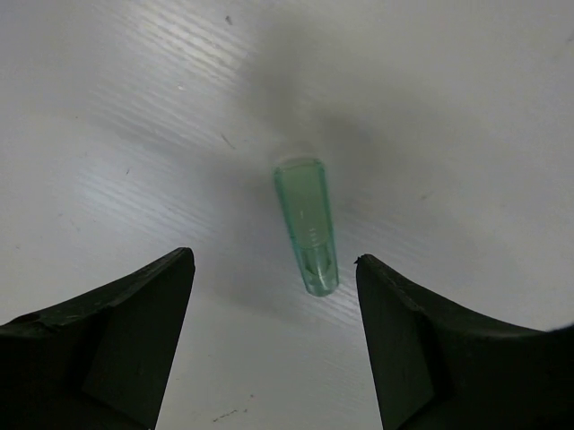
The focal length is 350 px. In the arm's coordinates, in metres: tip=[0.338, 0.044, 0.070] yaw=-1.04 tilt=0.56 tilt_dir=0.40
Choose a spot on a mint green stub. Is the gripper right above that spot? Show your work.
Mint green stub: at (307, 225)
Spot straight below the gripper: (268, 215)
Error right in the image ≈ 0.021 m
Error up in the image ≈ -0.003 m
Image right, in the arm's axes = (cos(yaw), sin(yaw)) = (cos(-1.04), sin(-1.04)) = (0.506, -0.862)
Image up, in the arm's axes = (-sin(yaw), cos(yaw)) = (0.862, 0.506)
Move = error right * image right + error up * image up = 0.021 * (0.506, -0.862) + (-0.003) * (0.862, 0.506) = (0.008, -0.020) m
Target = tip + move = (0.338, 0.044) + (0.008, -0.020) = (0.346, 0.024) m
Distance to move = sqrt(0.008^2 + (-0.020)^2) = 0.022 m
Lined up (within 0.02 m)? 0.022 >= 0.02, so no
